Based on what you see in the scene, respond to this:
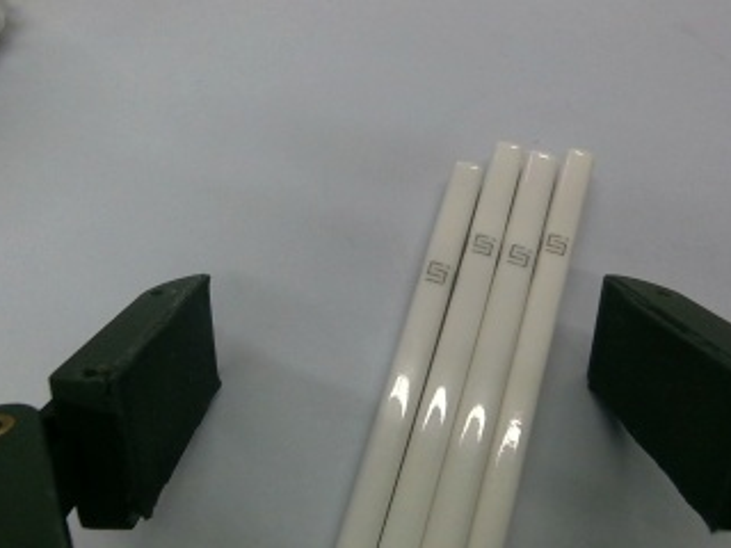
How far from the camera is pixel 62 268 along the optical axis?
0.373 feet

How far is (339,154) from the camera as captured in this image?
5.11 inches

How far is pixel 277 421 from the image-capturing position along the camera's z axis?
0.321 feet

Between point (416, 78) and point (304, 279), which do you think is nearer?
point (304, 279)

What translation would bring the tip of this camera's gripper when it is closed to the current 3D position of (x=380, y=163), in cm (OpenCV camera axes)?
(-0.4, -3.5, 1.6)

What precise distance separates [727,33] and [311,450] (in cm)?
17.4

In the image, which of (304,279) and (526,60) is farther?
(526,60)

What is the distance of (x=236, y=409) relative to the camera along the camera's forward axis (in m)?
0.10

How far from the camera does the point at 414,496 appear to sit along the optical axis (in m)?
0.09

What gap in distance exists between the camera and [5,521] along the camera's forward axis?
4.3cm

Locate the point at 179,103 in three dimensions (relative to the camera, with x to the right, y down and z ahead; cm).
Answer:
(-5.2, -4.8, 13.8)

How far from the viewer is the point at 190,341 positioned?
7.6 cm

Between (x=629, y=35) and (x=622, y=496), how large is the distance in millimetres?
135

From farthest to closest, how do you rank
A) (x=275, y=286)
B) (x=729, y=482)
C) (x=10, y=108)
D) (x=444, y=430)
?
(x=10, y=108)
(x=275, y=286)
(x=444, y=430)
(x=729, y=482)

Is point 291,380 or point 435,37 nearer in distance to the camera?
point 291,380

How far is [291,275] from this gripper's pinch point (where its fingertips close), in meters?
0.03

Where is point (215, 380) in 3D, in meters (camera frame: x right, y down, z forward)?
(-0.030, 0.021, 0.099)

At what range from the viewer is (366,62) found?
14.6 cm

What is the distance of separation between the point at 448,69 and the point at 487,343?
3.41 inches

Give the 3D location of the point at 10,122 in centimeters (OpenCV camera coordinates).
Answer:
(-9.8, -4.2, 13.5)

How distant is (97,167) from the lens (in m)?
0.13

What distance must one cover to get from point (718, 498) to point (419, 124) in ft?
0.34

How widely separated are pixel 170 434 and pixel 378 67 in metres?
0.12

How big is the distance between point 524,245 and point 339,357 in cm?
4.7

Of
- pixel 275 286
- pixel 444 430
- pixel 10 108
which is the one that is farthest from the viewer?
pixel 10 108

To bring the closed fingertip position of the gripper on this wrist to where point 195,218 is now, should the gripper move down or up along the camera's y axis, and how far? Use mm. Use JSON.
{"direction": "up", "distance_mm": 20}

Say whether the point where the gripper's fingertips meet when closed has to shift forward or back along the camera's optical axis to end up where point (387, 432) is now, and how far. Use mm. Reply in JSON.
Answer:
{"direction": "back", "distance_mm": 21}
